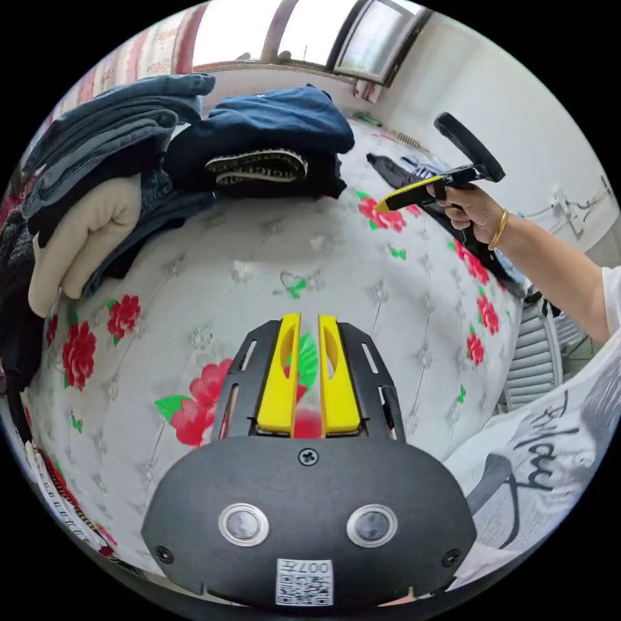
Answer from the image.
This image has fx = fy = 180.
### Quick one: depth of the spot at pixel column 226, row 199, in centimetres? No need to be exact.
32 cm

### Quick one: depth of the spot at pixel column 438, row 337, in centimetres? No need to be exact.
31 cm

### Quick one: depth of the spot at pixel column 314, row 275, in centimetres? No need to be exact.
30 cm

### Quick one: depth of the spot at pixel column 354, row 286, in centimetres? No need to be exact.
30 cm

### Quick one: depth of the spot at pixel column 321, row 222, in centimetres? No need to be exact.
35 cm

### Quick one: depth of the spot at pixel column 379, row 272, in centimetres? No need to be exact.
33 cm

